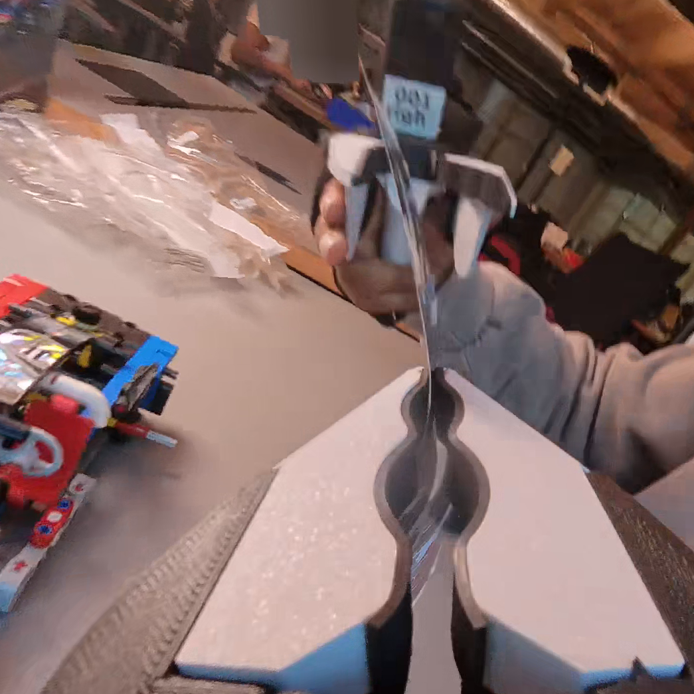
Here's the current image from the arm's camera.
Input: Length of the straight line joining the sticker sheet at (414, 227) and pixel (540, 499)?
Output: 0.105 m
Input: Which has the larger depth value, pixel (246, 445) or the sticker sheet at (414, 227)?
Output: pixel (246, 445)
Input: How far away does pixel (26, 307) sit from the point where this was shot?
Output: 0.312 m
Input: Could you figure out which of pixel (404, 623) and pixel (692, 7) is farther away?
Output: pixel (692, 7)
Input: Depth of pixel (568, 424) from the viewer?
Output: 0.452 m
